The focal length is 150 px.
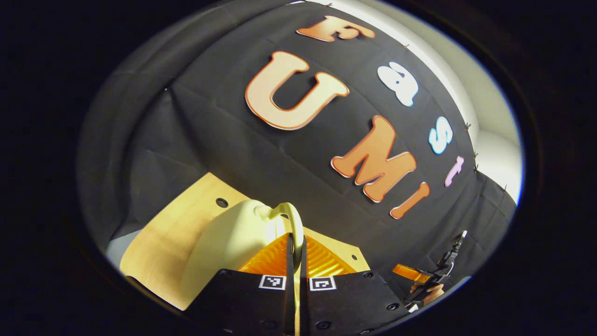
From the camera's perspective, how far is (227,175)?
65.5 centimetres

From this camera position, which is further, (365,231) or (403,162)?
(365,231)

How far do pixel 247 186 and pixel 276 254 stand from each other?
623 mm

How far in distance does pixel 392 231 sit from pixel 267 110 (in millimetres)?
1040

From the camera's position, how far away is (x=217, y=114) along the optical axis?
0.503 metres

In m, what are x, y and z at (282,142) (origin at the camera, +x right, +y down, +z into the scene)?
(-0.060, -0.128, 0.566)

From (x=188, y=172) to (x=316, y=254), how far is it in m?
0.805

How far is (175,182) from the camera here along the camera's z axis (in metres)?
0.597

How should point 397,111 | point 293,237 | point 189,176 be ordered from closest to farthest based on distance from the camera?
point 293,237 → point 397,111 → point 189,176

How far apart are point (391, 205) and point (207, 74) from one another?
114.4 cm

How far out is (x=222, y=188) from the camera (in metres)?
0.665

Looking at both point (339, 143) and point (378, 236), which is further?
point (378, 236)

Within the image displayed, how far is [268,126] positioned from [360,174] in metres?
0.446

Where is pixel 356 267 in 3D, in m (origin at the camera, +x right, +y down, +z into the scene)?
(0.390, 0.728, 0.747)

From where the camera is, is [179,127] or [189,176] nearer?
[179,127]

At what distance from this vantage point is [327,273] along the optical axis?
0.074m

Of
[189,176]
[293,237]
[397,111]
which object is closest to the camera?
[293,237]

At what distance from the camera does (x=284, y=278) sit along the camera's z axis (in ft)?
0.208

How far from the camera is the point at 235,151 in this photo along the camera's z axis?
0.591 meters

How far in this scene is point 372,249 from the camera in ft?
2.776

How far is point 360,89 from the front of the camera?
1.494 feet

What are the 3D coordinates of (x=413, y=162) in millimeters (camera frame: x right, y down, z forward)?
(573, -54, 577)

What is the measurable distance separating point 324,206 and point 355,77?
66.8 cm
